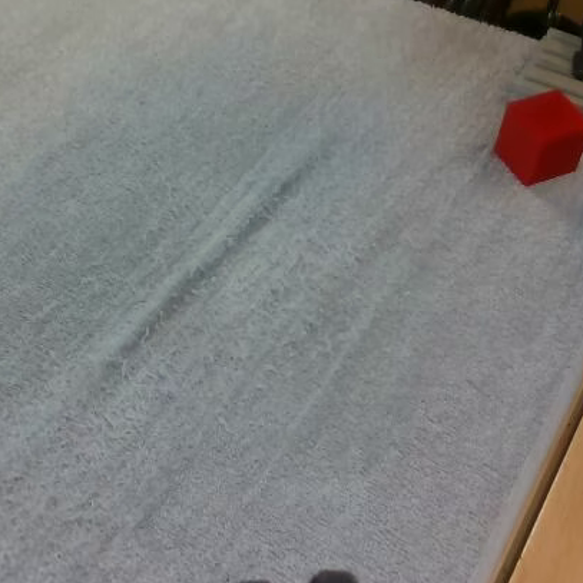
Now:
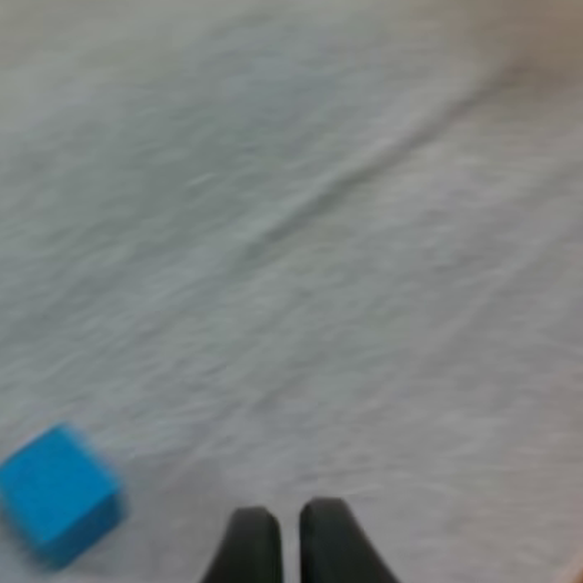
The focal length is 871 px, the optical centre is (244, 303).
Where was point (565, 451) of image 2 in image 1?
[442, 498]
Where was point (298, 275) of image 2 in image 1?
[157, 383]
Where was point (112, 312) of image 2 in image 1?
out of view
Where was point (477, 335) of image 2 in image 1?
[339, 402]
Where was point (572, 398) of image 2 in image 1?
[439, 443]
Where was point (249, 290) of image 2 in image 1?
[111, 409]
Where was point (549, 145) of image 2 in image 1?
[372, 204]
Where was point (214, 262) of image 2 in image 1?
[71, 390]
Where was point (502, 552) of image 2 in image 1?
out of view
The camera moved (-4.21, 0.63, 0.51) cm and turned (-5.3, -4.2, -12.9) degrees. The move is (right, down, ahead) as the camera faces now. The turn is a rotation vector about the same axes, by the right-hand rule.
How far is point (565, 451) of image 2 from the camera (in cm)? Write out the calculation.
In image 1: (442, 498)
Lens distortion: small
Corrected for the turn = (442, 498) rotated by (5.3, 4.2, 12.9) degrees = (466, 464)
Parallax in x = 466 - 565 = -99 px
Pixels from centre = 466 - 244 = 222 px
Depth = (focal length · move right - pixels from centre · move ahead) / parallax = (871 · (-4.21) - 222 · 0.51) / (-99) = (-3666.91 - 113.22) / (-99) = -3780.13 / (-99) = 38.2 cm
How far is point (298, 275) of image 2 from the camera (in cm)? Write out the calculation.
In image 1: (157, 383)
Lens distortion: small
Corrected for the turn = (157, 383) rotated by (5.3, 4.2, 12.9) degrees = (214, 289)
Parallax in x = 214 - 298 = -84 px
Pixels from centre = 214 - 244 = -30 px
Depth = (focal length · move right - pixels from centre · move ahead) / parallax = (871 · (-4.21) - (-30) · 0.51) / (-84) = (-3666.91 - (-15.3)) / (-84) = -3651.61 / (-84) = 43.5 cm
